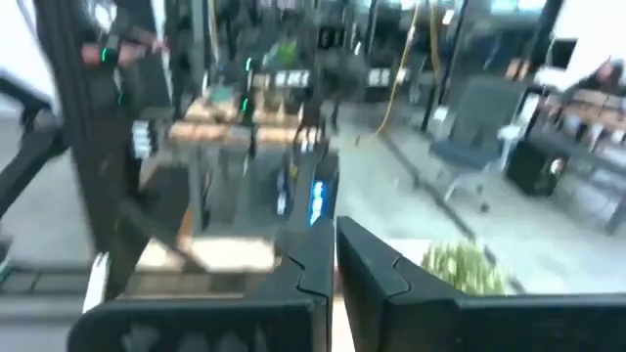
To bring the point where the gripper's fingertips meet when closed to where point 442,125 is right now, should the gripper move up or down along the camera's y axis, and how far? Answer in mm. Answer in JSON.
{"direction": "up", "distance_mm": 821}

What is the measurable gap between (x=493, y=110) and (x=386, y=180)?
1.326 m

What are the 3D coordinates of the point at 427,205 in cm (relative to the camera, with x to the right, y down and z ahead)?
(120.3, 31.8, 328.0)

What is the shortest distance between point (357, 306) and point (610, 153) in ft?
15.816

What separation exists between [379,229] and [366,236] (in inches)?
111.58

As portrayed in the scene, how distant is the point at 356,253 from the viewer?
7.7cm

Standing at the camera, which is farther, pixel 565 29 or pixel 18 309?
pixel 565 29

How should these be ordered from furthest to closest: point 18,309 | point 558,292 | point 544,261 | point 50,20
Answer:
point 544,261
point 558,292
point 18,309
point 50,20

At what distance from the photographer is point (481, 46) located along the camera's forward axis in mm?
4619

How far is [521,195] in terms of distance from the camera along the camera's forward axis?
387.5 centimetres

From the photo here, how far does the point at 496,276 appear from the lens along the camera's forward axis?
1.741 ft

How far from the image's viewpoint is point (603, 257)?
109.52 inches

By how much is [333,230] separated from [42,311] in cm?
81.0

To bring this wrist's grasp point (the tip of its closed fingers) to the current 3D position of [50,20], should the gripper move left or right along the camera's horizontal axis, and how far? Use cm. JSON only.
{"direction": "left", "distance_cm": 33.8}

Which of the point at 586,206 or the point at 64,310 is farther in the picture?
the point at 586,206

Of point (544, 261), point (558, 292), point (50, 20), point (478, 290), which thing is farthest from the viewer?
point (544, 261)

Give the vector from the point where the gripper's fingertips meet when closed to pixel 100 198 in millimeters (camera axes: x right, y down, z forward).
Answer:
(-376, 21, 437)

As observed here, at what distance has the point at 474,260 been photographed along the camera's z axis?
21.91 inches

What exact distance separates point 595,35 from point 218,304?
558.1cm

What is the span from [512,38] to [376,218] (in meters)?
3.621

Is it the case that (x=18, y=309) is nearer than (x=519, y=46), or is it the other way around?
(x=18, y=309)

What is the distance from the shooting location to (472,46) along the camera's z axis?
15.223 feet

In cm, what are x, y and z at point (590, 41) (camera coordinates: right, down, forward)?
(353.2, -168.9, 398.6)

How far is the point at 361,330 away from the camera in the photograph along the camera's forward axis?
0.075m

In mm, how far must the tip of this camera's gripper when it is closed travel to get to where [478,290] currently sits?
507

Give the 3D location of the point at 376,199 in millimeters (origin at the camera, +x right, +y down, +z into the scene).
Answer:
(672, 259, 3312)

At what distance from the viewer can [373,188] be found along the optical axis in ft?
11.651
